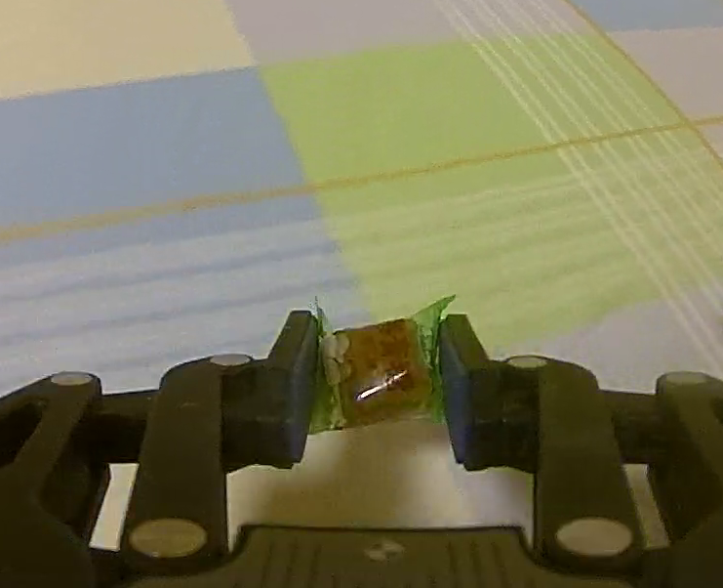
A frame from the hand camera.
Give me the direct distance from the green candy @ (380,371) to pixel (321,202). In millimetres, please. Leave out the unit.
112
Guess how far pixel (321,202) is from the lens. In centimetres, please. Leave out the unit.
24.6
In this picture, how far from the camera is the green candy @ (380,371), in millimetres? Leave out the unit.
145
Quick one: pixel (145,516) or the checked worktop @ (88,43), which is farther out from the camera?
checked worktop @ (88,43)
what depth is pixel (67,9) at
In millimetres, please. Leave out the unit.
293
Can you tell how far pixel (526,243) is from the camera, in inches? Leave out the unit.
9.7
